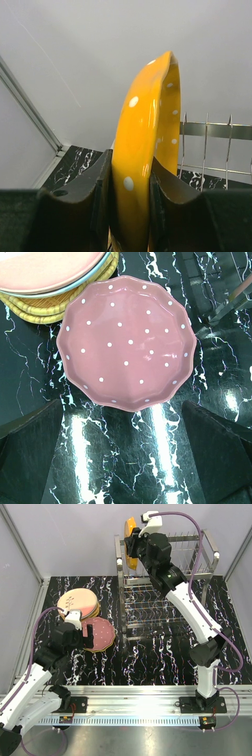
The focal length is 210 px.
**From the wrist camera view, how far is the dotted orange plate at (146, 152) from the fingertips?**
approximately 5.1 cm

